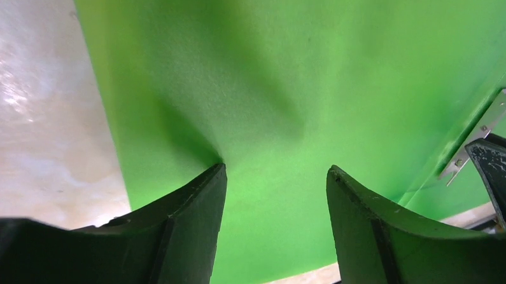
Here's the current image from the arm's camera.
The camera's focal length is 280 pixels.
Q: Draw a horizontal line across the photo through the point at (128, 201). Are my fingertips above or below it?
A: In the photo, the fingertips are above the point at (128, 201).
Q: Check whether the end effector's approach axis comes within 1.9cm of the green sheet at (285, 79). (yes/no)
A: No.
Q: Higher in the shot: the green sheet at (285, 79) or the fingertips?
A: The green sheet at (285, 79) is higher in the shot.
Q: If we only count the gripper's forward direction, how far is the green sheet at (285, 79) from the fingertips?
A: 2cm more.
